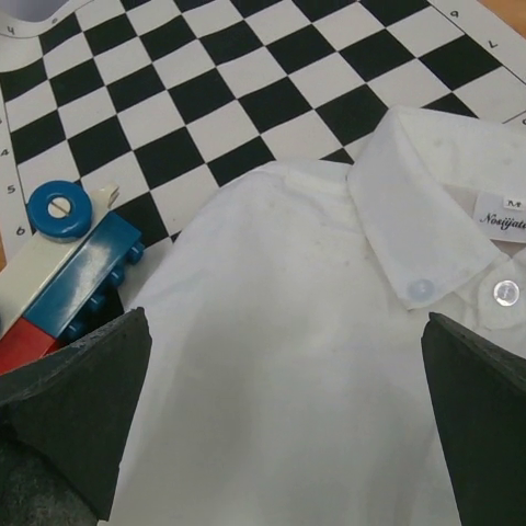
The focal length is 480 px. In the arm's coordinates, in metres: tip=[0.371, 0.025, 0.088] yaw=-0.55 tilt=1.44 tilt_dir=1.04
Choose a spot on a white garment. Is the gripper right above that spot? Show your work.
White garment: pixel (284, 437)
Going straight down, the gripper lands at: (310, 376)
Error right in the picture ≈ -0.010 m
Error up in the picture ≈ -0.025 m
Picture right, in the arm's axes = (cos(yaw), sin(yaw)) = (cos(-0.55), sin(-0.55)) = (0.853, -0.523)
Picture up, in the arm's axes = (-sin(yaw), cos(yaw)) = (0.523, 0.853)
Move = error right × picture right + error up × picture up = -0.010 × (0.853, -0.523) + (-0.025) × (0.523, 0.853) = (-0.022, -0.016) m
Goal = tip + move = (0.371, 0.025) + (-0.022, -0.016) = (0.349, 0.009) m
Length of the move = √((-0.022)² + (-0.016)²) = 0.027 m
Lined up (within 0.02 m)? 0.027 ≥ 0.02, so no
